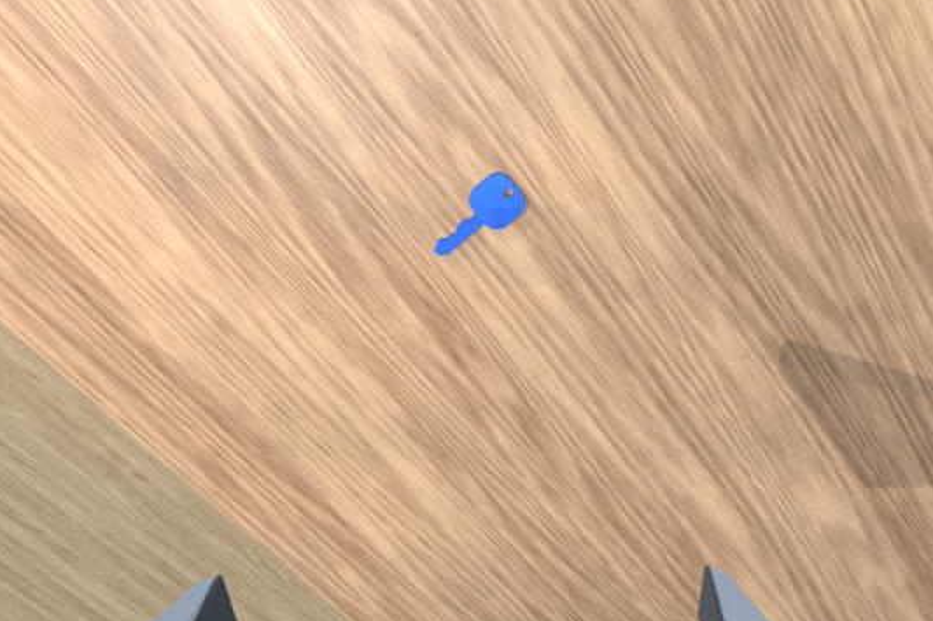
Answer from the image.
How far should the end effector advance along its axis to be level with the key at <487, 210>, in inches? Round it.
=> 10 in
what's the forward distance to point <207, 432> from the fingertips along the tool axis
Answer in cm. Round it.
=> 24 cm
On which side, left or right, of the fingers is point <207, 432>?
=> left
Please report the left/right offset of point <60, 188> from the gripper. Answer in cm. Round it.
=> left 20 cm
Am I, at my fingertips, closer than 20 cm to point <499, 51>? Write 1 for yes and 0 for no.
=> 0
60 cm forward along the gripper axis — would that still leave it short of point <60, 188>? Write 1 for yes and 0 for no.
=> 0
